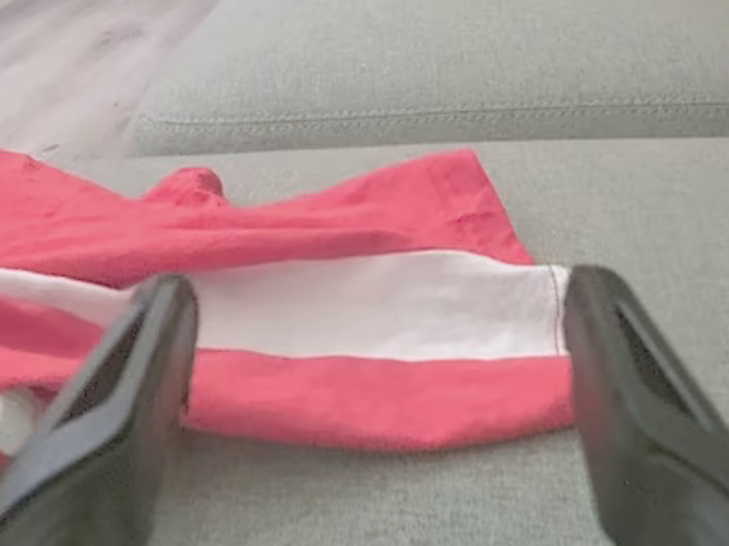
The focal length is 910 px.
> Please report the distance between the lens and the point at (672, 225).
About 36cm.
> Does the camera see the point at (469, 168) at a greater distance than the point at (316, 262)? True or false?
True.
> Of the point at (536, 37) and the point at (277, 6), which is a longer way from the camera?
The point at (277, 6).
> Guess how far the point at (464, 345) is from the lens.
About 28cm.
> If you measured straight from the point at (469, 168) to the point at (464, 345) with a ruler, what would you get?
About 9cm.
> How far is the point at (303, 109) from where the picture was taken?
About 63cm.
